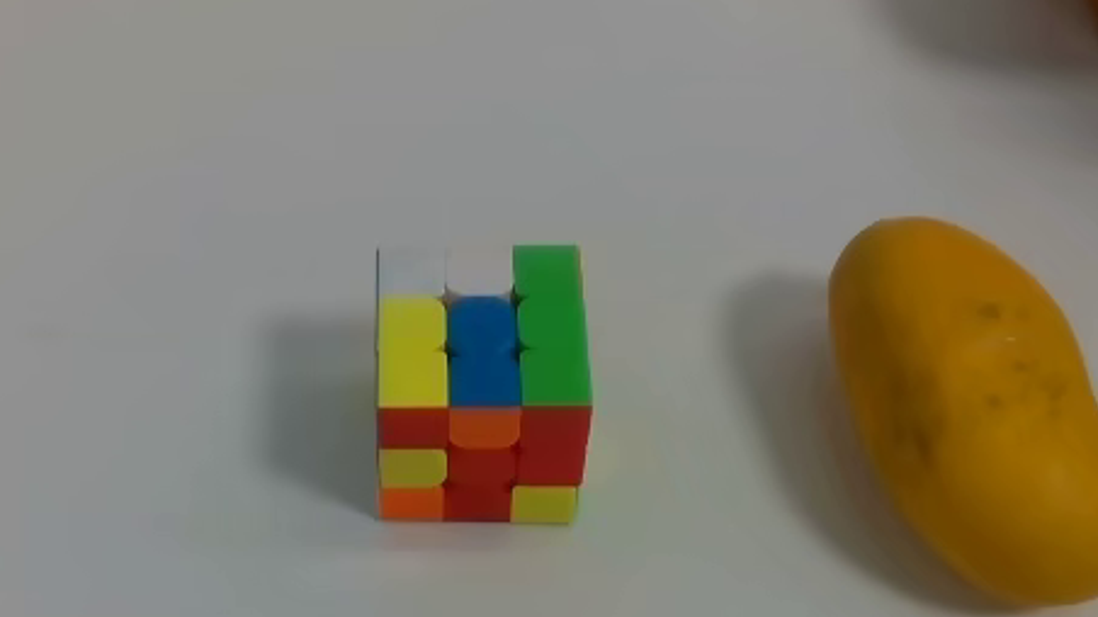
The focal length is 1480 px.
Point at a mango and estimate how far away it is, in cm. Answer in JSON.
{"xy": [989, 448], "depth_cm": 31.8}
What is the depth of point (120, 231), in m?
0.41
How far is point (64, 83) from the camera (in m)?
0.43
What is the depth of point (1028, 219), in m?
0.43
